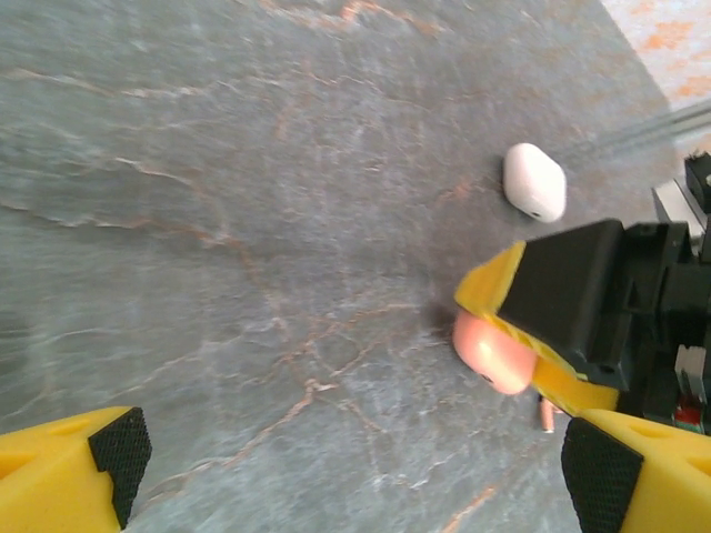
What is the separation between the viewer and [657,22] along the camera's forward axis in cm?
54.9

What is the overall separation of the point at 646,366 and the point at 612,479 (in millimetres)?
100

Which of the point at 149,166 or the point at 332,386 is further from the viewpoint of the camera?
the point at 332,386

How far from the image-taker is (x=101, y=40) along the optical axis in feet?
0.452

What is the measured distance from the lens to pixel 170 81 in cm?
15.1

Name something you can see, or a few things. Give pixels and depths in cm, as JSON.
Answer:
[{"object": "white case", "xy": [533, 181], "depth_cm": 28.0}]

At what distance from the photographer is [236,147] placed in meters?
0.164

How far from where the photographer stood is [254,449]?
0.150 m

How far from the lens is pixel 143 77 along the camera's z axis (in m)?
0.145

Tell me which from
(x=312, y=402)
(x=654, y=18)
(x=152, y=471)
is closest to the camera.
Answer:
(x=152, y=471)

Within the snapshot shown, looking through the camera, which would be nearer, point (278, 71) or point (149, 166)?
point (149, 166)

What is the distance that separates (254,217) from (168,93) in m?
0.051

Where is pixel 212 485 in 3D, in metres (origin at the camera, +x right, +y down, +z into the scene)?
(-0.044, 0.070, 0.139)

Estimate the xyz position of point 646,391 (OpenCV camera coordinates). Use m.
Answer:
(0.107, 0.045, 0.157)

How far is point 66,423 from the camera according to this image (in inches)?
3.15

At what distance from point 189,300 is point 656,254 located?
165 millimetres

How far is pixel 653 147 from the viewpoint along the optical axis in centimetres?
57.6

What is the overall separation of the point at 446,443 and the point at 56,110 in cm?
20.9
